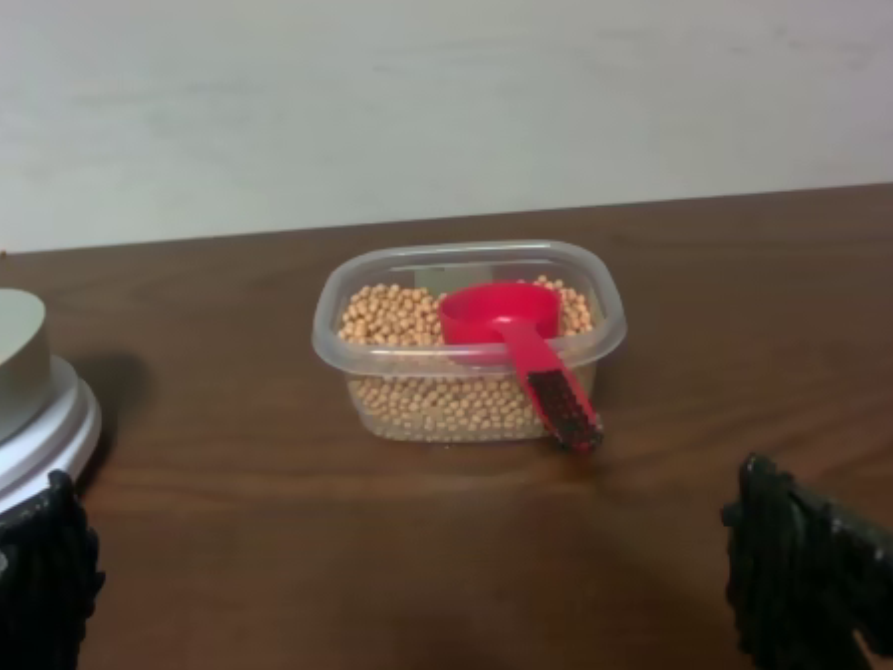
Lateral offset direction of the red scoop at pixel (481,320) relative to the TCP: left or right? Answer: right
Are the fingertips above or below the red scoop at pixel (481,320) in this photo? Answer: below
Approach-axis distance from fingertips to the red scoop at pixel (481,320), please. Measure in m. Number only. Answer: 0.243
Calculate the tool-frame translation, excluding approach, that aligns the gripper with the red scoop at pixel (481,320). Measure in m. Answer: right: 0.043 / down: 0.080
